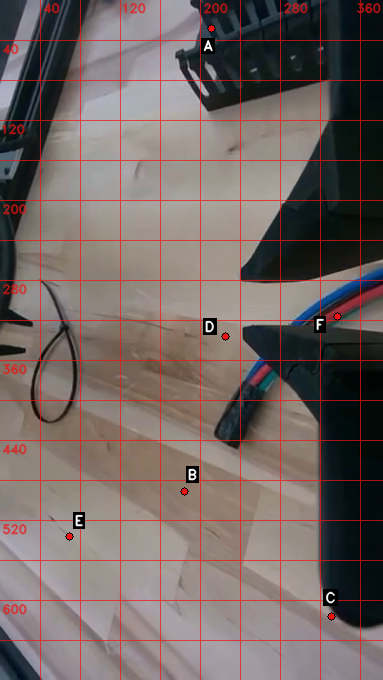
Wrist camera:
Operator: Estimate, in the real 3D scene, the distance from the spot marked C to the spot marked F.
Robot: 0.143m
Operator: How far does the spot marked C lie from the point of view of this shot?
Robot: The spot marked C sits about 0.158m away.
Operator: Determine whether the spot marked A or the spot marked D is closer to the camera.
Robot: Pretty sure it's the spot marked D.
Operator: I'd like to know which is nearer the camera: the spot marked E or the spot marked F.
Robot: The spot marked F is nearer the lens.
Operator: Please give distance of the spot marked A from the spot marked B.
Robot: Roughly 0.330m in a straight line.
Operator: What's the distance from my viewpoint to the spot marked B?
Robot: Depth: 0.212m.
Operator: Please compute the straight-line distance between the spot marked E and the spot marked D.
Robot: Approximately 0.190m.
